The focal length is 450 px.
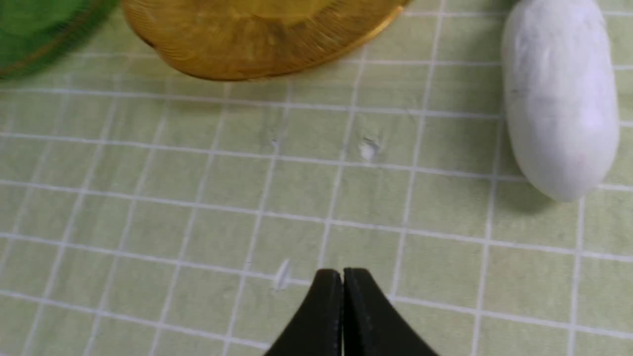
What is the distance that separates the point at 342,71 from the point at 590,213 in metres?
0.18

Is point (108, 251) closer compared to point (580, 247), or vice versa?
point (580, 247)

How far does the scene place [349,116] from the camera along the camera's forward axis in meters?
0.32

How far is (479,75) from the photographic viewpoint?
0.30 m

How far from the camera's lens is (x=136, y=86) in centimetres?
36.6

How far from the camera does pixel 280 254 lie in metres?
0.30

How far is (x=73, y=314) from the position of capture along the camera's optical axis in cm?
31.4

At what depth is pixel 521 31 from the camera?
0.26 meters

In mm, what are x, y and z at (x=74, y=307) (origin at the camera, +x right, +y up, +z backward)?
(-176, -85, -316)

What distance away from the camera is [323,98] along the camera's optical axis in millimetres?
325

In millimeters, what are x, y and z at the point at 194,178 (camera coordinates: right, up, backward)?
(-96, 5, -328)

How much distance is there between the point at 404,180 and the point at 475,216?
4.9 cm

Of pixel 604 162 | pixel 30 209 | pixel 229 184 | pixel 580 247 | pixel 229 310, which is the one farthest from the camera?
pixel 30 209

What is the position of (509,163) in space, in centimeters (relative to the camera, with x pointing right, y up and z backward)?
(11.4, 1.4, -28.1)

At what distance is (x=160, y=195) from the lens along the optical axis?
0.33 metres

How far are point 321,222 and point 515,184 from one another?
0.12 m

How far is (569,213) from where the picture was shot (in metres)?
0.26

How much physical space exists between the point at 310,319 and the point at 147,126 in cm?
30.5

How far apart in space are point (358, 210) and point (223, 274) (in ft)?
0.33

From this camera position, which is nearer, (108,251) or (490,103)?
(490,103)

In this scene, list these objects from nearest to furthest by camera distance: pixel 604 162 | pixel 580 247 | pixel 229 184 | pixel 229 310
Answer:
1. pixel 604 162
2. pixel 580 247
3. pixel 229 310
4. pixel 229 184
